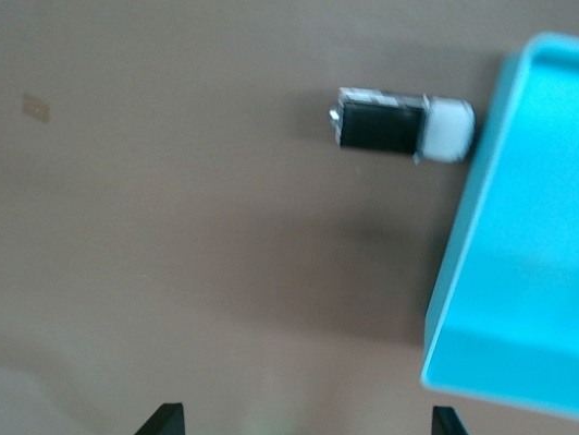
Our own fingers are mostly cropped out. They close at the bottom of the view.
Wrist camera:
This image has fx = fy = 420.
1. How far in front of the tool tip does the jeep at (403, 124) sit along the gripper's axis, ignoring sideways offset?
Around 22.6 centimeters.
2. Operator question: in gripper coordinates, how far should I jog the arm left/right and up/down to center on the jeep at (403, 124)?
Right by 6.9 centimeters; up by 15.7 centimeters.
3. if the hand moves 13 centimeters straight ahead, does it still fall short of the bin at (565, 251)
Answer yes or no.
Yes.
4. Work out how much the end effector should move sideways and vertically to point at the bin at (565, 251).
Right by 25.5 centimeters; up by 3.9 centimeters.
